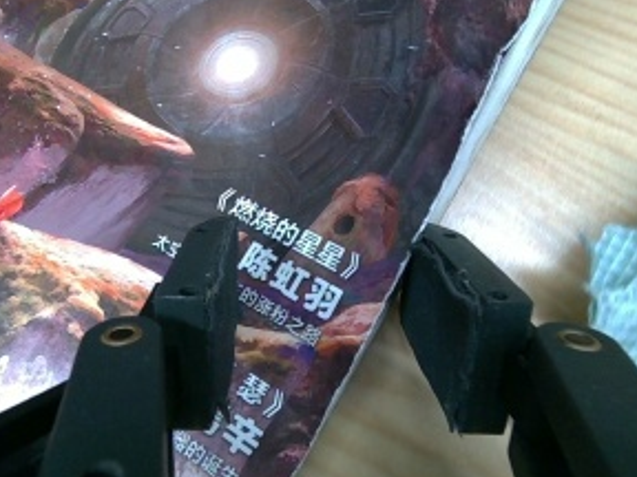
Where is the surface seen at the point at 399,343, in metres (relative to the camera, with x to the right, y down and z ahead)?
(0.018, 0.024, 0.112)

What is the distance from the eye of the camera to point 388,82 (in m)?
0.103

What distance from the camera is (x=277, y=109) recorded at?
10.7 cm

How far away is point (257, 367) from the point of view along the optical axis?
3.62 inches

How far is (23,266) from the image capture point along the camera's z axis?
0.341 feet

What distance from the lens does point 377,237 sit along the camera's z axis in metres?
0.095

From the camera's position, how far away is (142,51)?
12.1 cm

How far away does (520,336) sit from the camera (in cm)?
7.3

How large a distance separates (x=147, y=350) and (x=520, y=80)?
11.7 cm

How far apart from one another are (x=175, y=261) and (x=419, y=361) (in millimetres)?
48

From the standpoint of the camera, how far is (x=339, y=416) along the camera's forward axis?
10.7 centimetres

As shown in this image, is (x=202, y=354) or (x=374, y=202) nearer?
(x=202, y=354)

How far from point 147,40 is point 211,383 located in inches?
3.68

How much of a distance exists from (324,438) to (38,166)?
0.311 feet

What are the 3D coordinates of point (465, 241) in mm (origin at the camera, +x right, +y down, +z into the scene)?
(27, 1, 91)

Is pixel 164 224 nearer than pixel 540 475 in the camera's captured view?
No

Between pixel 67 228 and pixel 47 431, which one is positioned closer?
pixel 47 431

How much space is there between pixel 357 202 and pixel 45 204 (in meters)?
0.074

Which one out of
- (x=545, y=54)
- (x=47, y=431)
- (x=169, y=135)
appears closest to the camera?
(x=47, y=431)

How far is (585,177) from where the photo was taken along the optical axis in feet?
0.403

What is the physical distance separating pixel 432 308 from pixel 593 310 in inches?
1.90

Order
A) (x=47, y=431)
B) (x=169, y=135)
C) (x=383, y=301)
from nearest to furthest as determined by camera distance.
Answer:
(x=47, y=431) → (x=383, y=301) → (x=169, y=135)

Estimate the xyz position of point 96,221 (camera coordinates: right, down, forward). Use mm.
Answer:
(-51, -4, 106)
